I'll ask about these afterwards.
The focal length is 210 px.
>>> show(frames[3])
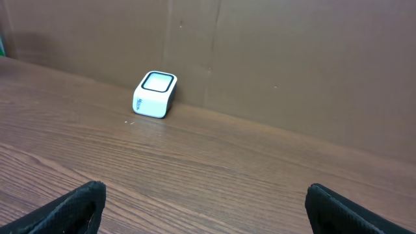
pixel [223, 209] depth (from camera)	31.7 centimetres.
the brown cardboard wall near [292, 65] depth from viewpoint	55.3 centimetres.
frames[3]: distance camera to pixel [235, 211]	32.0 centimetres.
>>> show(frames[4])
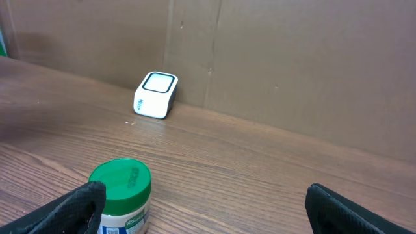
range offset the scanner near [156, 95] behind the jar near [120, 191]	31.6 centimetres.
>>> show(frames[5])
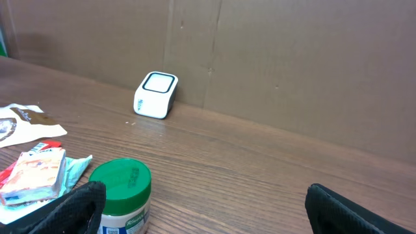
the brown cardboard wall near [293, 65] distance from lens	54.4 centimetres.
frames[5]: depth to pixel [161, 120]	54.1 centimetres.
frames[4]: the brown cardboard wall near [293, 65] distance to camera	55.2 centimetres.
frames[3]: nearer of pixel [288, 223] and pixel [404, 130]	Pixel [288, 223].
